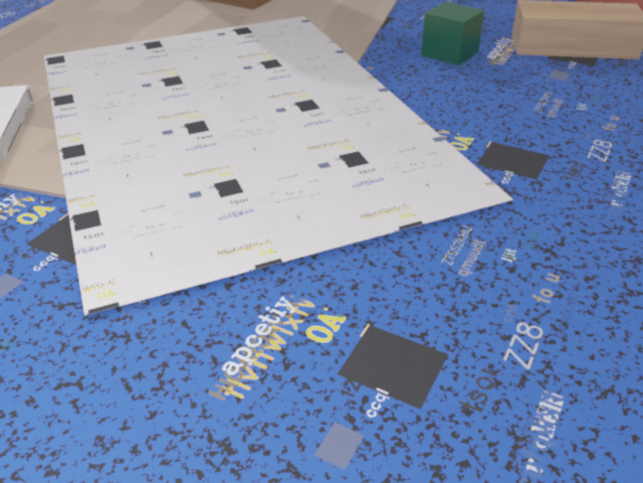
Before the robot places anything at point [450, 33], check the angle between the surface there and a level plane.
roughly 90 degrees
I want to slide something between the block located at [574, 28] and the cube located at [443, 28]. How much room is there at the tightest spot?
roughly 0.028 m
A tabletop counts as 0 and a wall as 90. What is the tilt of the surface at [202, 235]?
roughly 0 degrees
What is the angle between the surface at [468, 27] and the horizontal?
roughly 89 degrees
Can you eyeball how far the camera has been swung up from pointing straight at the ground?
roughly 51 degrees
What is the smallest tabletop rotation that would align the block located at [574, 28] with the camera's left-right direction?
roughly 8 degrees
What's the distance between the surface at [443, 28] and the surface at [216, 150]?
roughly 0.197 m
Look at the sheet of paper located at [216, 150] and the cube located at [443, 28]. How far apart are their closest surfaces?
roughly 0.051 m
